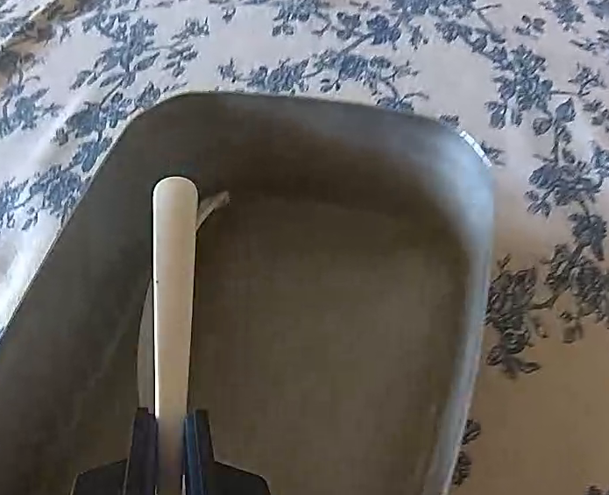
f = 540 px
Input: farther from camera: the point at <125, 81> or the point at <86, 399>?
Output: The point at <125, 81>
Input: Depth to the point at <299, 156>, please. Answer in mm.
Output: Approximately 193 mm
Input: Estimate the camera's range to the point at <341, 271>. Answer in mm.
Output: Approximately 197 mm
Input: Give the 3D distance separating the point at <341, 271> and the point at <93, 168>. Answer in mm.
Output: Approximately 133 mm
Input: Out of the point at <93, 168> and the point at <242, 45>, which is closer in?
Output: The point at <93, 168>
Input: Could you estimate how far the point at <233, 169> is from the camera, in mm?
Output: Approximately 202 mm
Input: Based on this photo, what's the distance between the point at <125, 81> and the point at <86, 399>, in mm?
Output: Approximately 191 mm
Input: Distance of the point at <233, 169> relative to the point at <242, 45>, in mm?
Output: Approximately 126 mm
